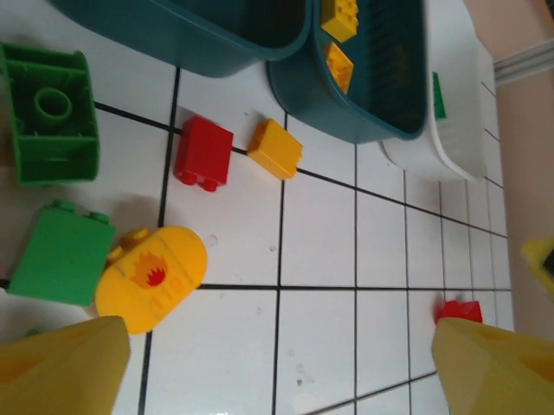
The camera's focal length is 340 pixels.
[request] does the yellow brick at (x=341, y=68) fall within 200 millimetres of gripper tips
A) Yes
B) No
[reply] B) No
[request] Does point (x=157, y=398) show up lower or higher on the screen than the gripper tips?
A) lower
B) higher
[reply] A) lower
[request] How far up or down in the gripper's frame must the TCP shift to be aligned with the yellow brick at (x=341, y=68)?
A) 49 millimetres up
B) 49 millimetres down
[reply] A) 49 millimetres up
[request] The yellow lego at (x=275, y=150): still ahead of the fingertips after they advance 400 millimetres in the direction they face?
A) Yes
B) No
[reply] B) No
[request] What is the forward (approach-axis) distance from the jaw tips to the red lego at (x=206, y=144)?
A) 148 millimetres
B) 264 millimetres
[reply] A) 148 millimetres
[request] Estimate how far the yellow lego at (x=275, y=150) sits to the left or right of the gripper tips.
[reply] 2 millimetres to the left
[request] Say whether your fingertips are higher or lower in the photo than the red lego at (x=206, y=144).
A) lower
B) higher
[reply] A) lower
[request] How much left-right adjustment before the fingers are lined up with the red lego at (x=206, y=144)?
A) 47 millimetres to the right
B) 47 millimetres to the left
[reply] B) 47 millimetres to the left
